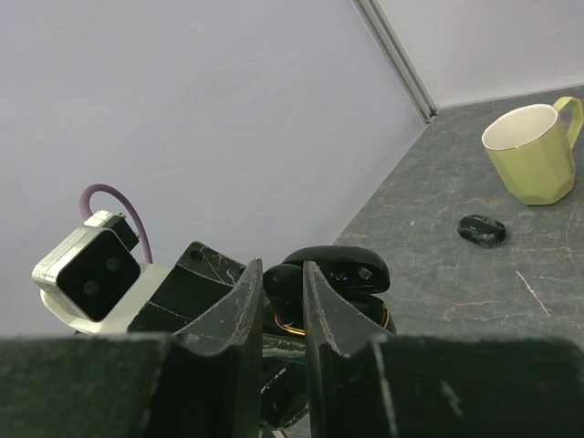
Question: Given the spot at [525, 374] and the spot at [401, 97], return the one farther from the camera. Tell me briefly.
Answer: The spot at [401, 97] is deeper.

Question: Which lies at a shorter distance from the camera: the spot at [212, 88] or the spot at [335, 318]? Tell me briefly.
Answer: The closer one is the spot at [335, 318].

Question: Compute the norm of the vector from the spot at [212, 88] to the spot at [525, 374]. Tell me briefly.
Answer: Approximately 67.9 centimetres.

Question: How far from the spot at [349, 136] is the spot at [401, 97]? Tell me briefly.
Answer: Roughly 18.2 centimetres.

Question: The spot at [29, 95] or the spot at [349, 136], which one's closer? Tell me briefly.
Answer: The nearer one is the spot at [29, 95].

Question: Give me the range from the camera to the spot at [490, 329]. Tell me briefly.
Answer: 39.7 centimetres.

